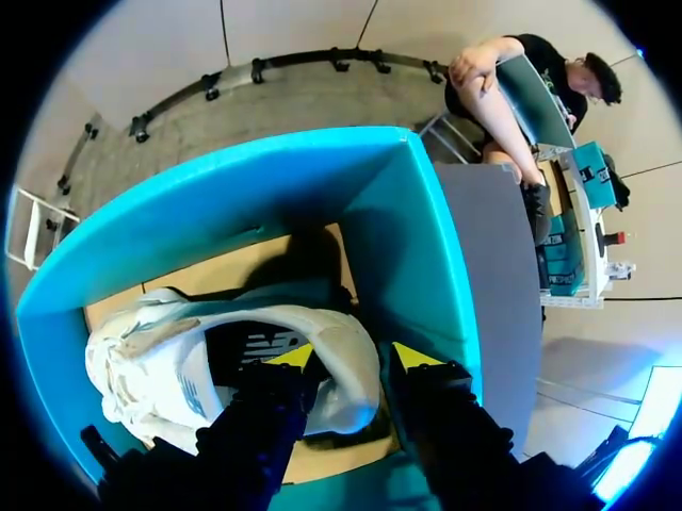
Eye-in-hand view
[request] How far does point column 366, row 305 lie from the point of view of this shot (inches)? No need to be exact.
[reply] 7
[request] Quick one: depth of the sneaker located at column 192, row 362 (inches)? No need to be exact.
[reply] 3
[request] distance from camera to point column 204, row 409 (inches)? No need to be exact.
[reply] 3
